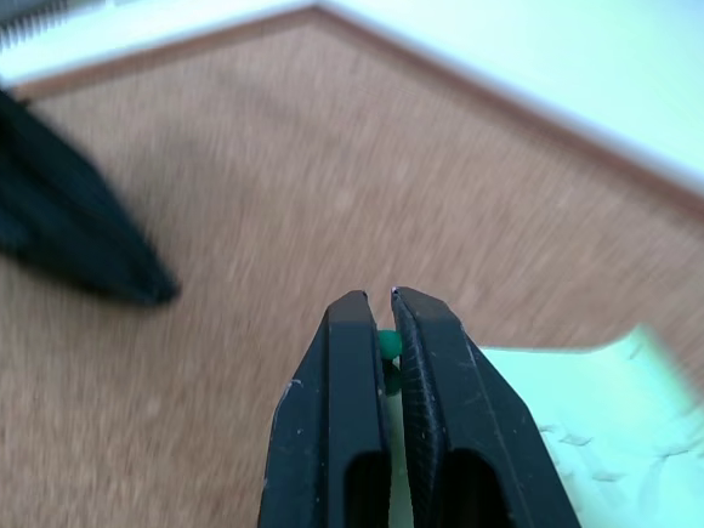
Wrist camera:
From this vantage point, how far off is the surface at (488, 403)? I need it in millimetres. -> 66 millimetres, roughly.
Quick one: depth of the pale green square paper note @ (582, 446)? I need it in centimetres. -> Estimated at 10.5 centimetres.
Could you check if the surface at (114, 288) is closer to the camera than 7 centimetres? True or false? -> False.
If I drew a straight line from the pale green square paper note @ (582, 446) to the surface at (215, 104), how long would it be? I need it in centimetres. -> About 18.4 centimetres.
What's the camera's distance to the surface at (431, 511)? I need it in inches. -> 2.5 inches, roughly.
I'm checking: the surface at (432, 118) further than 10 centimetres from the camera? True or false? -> True.
